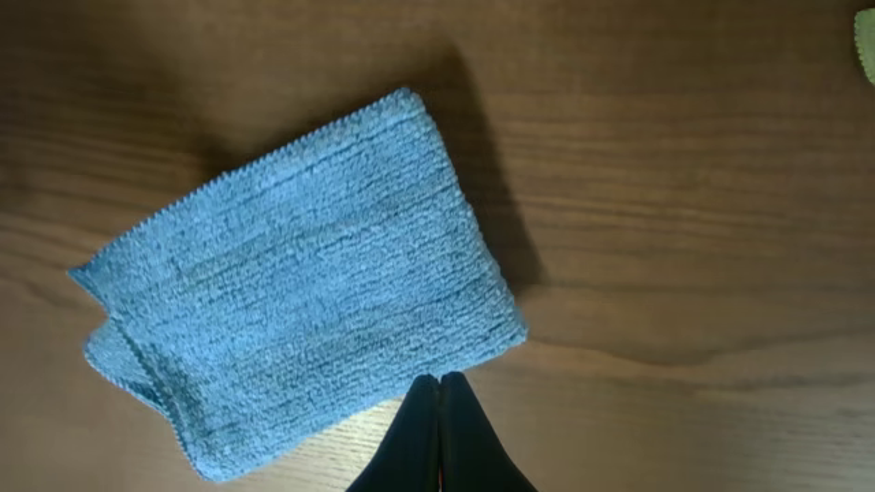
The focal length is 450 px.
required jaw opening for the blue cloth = 11 cm
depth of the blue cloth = 18 cm
